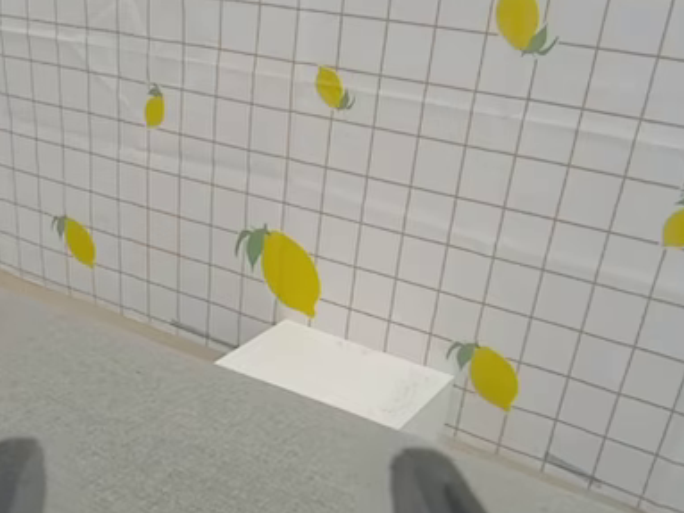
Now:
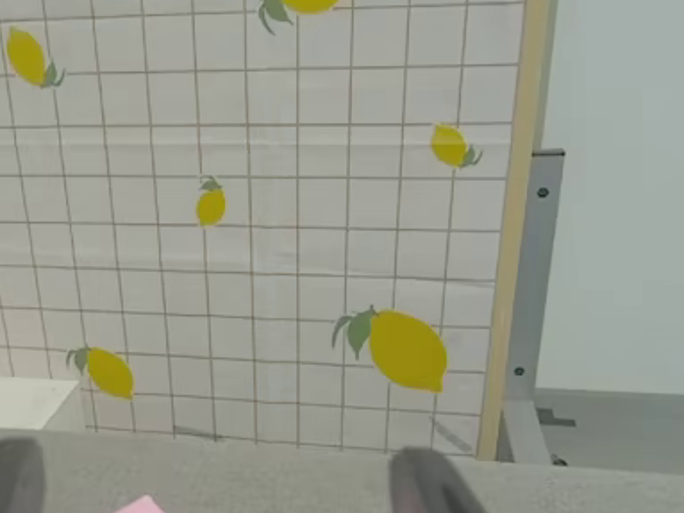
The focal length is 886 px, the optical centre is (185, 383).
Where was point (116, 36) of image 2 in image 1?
[634, 11]
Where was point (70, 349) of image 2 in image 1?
[457, 341]
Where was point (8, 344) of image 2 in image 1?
[390, 318]
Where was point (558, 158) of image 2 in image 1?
out of view
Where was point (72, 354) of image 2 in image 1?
[456, 347]
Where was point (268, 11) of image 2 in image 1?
out of view
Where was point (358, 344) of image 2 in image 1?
out of view
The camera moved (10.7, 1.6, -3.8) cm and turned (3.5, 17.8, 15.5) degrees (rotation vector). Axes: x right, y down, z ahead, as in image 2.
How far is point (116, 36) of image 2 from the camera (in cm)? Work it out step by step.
In image 1: (634, 11)
Lens distortion: small
Without the rotation = (634, 11) rotated by (-3.5, -17.8, -15.5) degrees = (230, 40)
Disparity in x = 230 - 116 = 114 px
Pixels from centre = 230 - 185 = 45 px
Depth = (focal length * move right - pixels from centre * move ahead) / disparity = (886 * 10.7 - 45 * (-3.8)) / 114 = (9480.2 - (-171)) / 114 = 9651.2 / 114 = 84.7 cm
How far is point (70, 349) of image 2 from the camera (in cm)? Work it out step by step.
In image 1: (457, 341)
Lens distortion: small
Without the rotation = (457, 341) rotated by (-3.5, -17.8, -15.5) degrees = (164, 364)
Disparity in x = 164 - 70 = 94 px
Pixels from centre = 164 - 185 = -21 px
Depth = (focal length * move right - pixels from centre * move ahead) / disparity = (886 * 10.7 - (-21) * (-3.8)) / 94 = (9480.2 - 79.8) / 94 = 9400.4 / 94 = 100.0 cm
